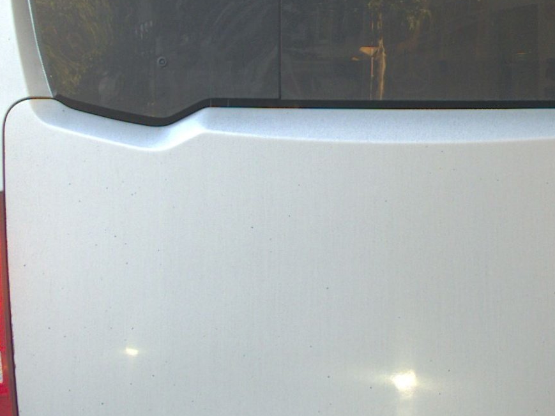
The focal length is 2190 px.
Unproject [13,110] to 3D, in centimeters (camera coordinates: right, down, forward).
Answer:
(-70, -26, 581)

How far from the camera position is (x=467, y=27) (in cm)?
576

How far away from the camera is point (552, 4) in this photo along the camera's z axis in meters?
5.81

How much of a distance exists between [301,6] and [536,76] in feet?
2.13

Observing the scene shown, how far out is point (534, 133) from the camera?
5.80 metres

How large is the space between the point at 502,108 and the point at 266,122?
2.38ft

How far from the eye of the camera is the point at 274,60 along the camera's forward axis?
19.0 feet

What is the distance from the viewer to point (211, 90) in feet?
19.0

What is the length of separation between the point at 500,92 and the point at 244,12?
71 centimetres

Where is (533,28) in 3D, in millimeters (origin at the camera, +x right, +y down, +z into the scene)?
(677, -472, 5791)

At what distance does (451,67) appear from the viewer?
577 centimetres

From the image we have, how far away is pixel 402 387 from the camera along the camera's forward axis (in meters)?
5.76

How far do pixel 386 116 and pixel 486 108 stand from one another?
270 millimetres

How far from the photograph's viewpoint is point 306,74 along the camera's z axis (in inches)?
225

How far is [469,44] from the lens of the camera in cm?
576

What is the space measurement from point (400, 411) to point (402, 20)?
1.03 m

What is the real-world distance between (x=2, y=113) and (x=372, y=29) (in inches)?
39.5

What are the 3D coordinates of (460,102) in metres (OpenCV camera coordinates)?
(0.48, -0.28, 5.78)
